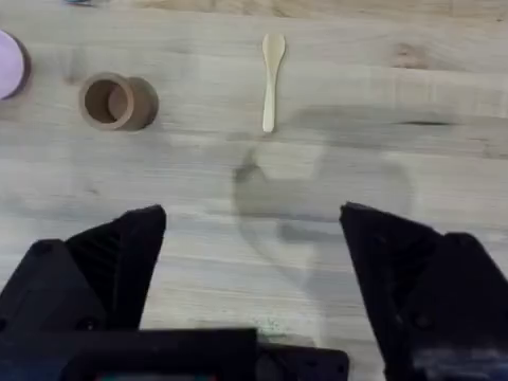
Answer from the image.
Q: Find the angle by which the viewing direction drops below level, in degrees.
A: 82 deg
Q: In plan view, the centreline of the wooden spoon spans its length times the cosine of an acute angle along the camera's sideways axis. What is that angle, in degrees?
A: 90 deg
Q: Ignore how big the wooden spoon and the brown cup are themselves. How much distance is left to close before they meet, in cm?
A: 11.8cm
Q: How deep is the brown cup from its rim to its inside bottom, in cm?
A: 5.7cm
